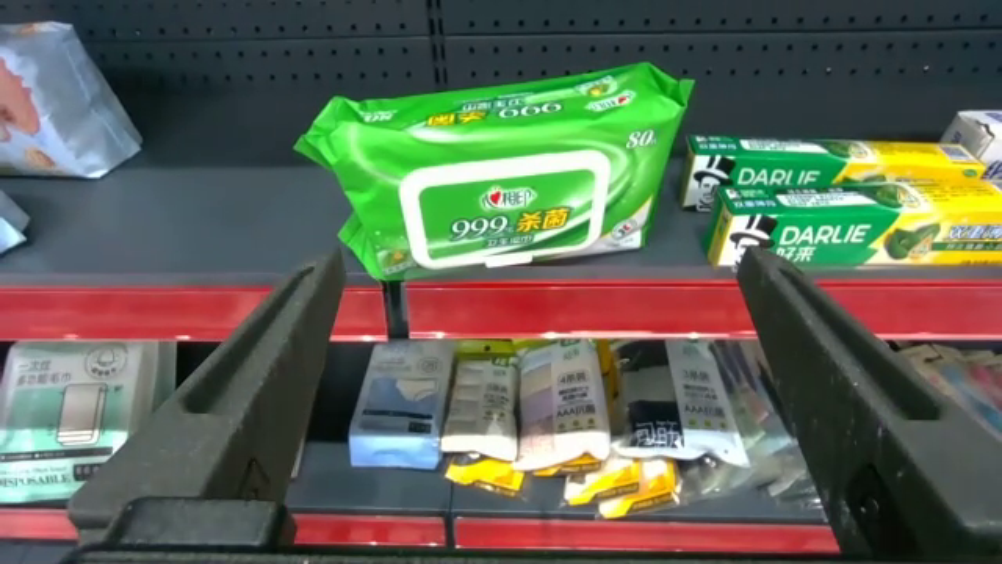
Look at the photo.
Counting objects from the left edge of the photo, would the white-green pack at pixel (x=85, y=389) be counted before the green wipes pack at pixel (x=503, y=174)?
Yes.
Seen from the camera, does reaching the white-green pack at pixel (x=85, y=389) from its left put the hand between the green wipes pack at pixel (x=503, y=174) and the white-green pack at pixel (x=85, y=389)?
No.
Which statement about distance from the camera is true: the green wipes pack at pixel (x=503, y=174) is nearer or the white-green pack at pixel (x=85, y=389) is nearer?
The green wipes pack is nearer.
